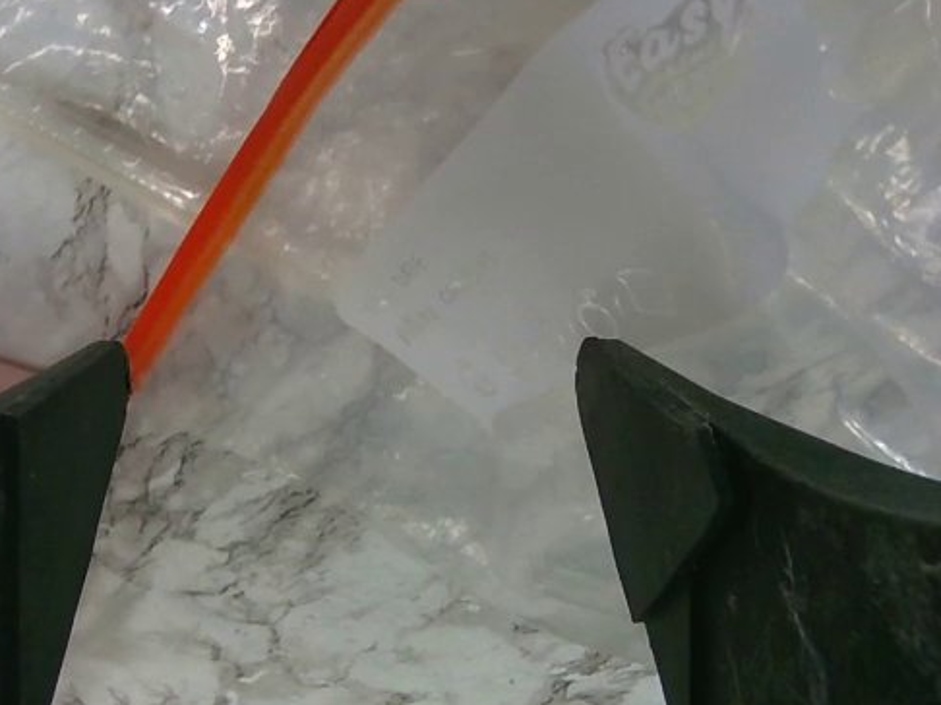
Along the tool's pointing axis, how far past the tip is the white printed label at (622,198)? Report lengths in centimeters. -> 6.8 cm
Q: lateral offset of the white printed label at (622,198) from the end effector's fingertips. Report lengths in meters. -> right: 0.074 m
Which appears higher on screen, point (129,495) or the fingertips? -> the fingertips
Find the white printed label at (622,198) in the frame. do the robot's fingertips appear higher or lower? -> lower
